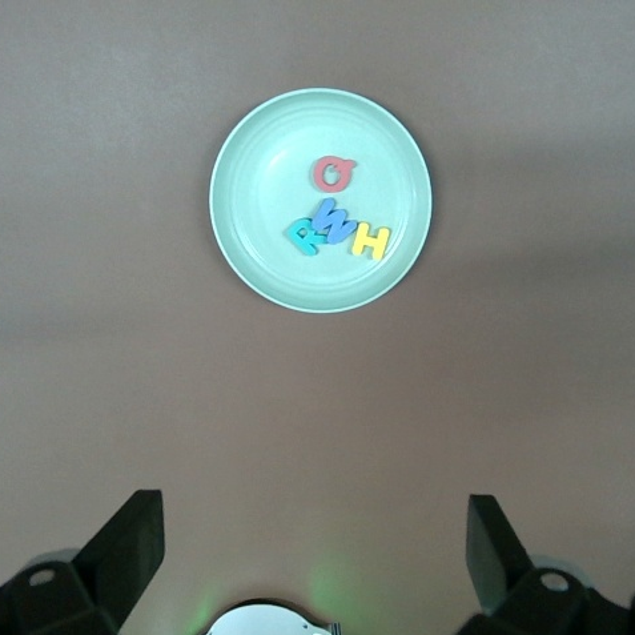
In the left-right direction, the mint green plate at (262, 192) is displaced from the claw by 2.8 inches left.
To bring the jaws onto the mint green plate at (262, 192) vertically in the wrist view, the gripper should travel 6.2 inches up.
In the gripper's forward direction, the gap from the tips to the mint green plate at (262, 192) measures 13.0 inches.
